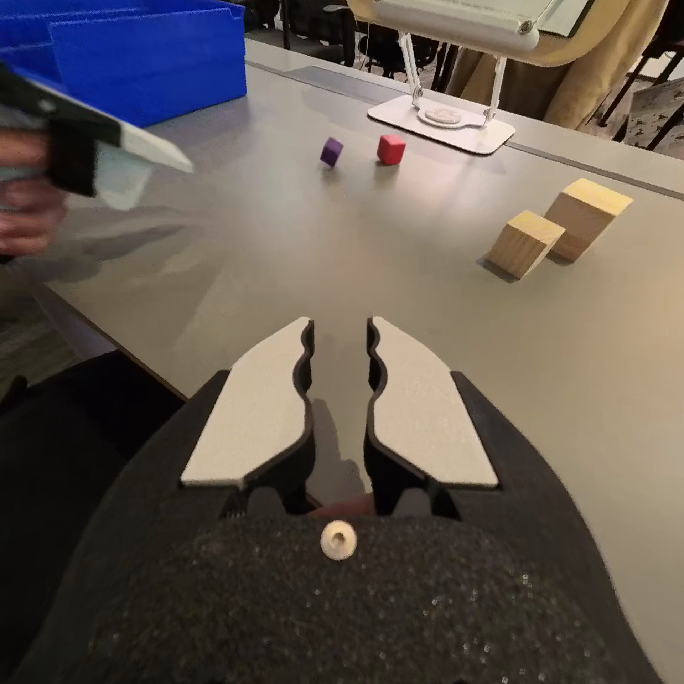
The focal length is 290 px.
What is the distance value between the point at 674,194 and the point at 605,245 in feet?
0.732

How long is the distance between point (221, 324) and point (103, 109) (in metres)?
0.360

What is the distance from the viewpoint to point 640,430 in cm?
18.8

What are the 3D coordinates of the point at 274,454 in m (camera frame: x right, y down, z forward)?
(-0.016, 0.026, 0.067)

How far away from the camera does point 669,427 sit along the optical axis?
0.627 ft

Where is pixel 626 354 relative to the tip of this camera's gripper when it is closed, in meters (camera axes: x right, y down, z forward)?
(0.224, 0.019, 0.082)

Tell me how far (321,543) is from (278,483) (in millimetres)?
23

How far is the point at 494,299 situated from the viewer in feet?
0.828

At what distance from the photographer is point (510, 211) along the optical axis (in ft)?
1.128

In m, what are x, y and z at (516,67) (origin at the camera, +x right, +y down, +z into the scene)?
(0.766, -1.203, 1.257)

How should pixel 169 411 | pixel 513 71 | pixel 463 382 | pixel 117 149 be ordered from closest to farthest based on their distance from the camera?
pixel 463 382, pixel 117 149, pixel 169 411, pixel 513 71

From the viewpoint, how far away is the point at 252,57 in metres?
0.651

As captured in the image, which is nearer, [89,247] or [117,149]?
[117,149]

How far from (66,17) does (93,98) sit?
0.750 ft

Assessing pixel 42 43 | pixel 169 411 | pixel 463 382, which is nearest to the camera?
pixel 463 382

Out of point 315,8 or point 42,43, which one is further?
point 315,8

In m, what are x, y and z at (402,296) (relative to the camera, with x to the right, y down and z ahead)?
(0.051, -0.038, 0.245)

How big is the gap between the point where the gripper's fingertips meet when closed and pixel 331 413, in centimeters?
6.6

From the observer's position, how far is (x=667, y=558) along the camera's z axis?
0.483 ft

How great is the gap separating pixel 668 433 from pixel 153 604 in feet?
0.929

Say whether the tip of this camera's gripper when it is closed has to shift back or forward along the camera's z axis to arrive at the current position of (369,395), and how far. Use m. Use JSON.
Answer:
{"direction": "forward", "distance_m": 0.046}

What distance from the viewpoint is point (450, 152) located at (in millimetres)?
432

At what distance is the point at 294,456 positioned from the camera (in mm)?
69

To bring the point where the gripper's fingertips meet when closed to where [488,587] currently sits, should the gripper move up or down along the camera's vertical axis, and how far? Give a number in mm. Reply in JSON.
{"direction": "down", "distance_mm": 47}

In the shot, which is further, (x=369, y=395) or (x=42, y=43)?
(x=42, y=43)

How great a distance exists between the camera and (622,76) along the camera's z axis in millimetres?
1077

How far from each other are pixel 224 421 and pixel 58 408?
34.3 cm
